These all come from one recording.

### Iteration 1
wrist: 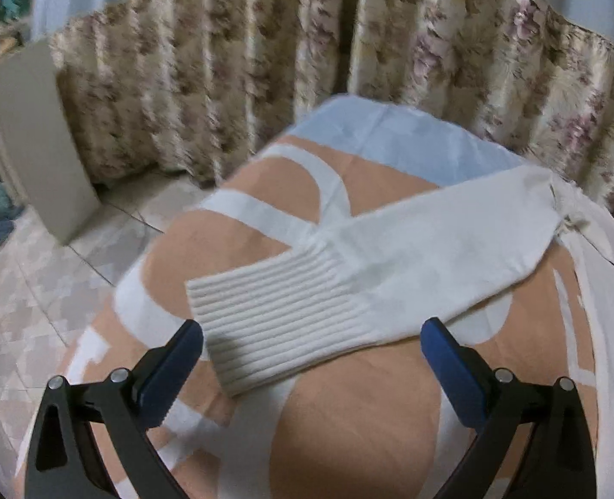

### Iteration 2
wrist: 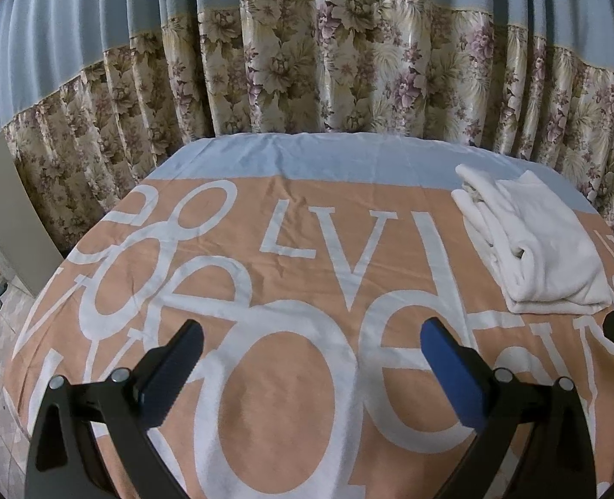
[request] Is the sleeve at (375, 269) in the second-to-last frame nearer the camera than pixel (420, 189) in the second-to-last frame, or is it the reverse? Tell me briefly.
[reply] The sleeve at (375, 269) in the second-to-last frame is nearer.
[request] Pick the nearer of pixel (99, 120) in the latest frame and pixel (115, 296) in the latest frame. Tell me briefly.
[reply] The closer one is pixel (115, 296) in the latest frame.
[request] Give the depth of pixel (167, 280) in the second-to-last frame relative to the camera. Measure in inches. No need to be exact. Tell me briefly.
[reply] The depth is 6 in.
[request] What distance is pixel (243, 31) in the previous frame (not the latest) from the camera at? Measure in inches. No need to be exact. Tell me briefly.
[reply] It's about 21 in away.
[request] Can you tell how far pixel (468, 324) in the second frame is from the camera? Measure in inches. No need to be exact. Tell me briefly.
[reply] It's roughly 8 in from the lens.
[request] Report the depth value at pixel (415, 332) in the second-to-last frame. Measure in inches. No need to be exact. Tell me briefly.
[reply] Approximately 5 in.
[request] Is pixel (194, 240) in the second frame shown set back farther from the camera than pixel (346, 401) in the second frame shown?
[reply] Yep.
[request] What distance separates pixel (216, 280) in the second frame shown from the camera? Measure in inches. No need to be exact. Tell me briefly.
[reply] Close to 10 in.
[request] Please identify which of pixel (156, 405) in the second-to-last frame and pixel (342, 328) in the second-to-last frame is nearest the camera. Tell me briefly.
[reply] Looks like pixel (156, 405) in the second-to-last frame.
